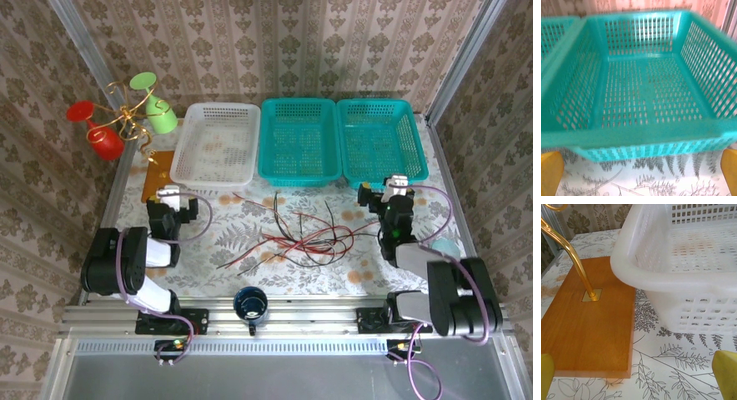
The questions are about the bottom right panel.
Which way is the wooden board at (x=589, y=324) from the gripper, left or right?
The lateral correction needed for the wooden board at (x=589, y=324) is to the left.

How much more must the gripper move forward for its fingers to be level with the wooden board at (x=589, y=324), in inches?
Counting only the direction the gripper points, the wooden board at (x=589, y=324) is ahead of the jaw tips by 3.5 inches.

